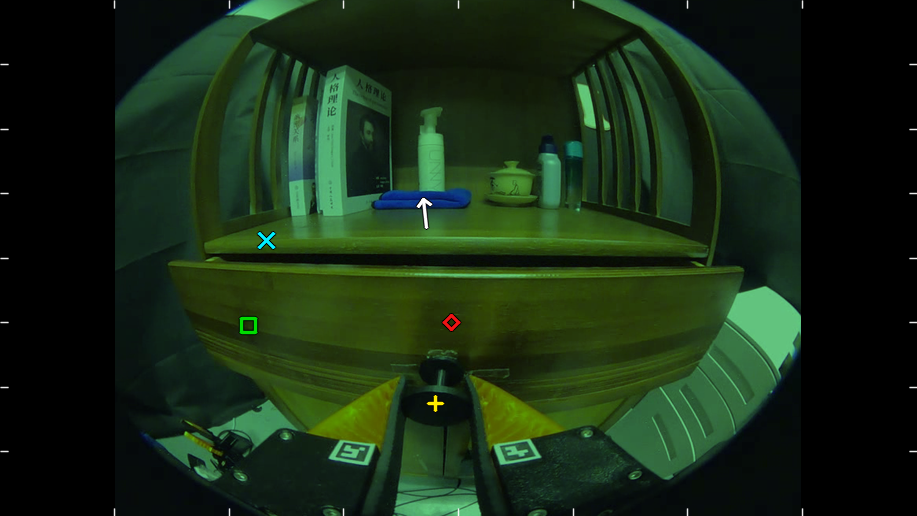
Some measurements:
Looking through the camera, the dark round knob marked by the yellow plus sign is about 0.101 m away.
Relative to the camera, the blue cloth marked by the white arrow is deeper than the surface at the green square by 0.238 m.
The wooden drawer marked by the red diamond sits 0.125 m from the camera.
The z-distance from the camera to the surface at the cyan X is 0.179 m.
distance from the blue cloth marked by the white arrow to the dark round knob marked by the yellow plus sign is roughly 0.324 m
